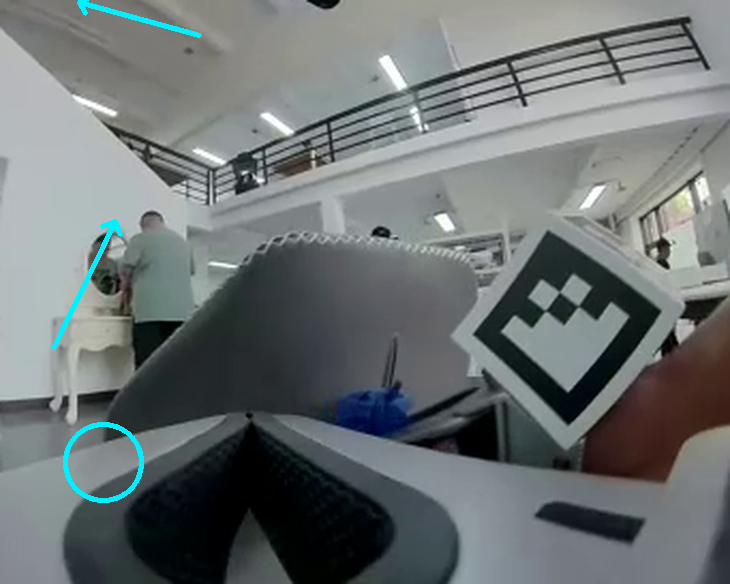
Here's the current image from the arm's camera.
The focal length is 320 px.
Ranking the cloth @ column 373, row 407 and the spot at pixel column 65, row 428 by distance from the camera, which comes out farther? the spot at pixel column 65, row 428
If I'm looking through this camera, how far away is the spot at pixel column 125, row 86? 4206 mm
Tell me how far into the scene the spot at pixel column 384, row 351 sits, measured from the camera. 288 mm
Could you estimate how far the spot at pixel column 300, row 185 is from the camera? 4292 mm
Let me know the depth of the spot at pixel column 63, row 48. 2810 mm
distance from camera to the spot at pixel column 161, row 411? 206 mm
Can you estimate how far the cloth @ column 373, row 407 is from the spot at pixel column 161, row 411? 156 mm
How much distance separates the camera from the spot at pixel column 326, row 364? 247 mm
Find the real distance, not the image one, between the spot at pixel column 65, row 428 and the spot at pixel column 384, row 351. 2232 mm
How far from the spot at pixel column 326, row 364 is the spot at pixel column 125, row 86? 7080 mm
